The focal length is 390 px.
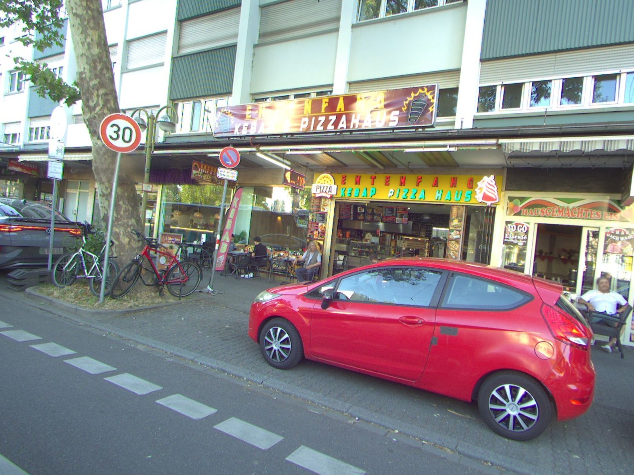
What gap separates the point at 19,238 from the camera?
7740 mm

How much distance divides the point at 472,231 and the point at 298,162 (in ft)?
19.8

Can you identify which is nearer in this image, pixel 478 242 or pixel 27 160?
pixel 478 242

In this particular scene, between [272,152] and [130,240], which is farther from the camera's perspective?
[272,152]

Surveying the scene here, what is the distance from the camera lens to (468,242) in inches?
493

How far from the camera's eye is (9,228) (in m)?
7.69

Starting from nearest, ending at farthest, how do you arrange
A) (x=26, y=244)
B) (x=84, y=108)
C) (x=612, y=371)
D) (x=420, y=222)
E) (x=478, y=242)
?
(x=612, y=371) < (x=84, y=108) < (x=26, y=244) < (x=478, y=242) < (x=420, y=222)

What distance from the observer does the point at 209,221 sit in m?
22.0

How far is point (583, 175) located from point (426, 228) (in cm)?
761

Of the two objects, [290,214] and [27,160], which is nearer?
[290,214]

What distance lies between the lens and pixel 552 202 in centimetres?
828

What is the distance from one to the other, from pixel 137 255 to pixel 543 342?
6142mm

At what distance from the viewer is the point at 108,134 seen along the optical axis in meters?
6.20

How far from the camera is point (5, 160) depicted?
1903 centimetres

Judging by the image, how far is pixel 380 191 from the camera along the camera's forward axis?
33.7 ft

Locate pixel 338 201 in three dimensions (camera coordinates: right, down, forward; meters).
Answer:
(0.61, -0.96, 10.95)

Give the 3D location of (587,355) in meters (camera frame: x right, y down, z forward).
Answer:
(2.35, 0.99, 3.33)

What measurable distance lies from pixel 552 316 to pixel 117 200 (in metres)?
6.46

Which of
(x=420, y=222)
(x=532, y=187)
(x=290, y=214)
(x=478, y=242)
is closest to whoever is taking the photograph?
(x=532, y=187)

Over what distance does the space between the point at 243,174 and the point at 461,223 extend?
7.01 m

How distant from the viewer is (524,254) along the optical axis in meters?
8.51

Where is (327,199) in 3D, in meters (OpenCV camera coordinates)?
(0.31, -1.04, 11.12)

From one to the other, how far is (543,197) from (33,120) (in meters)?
22.8
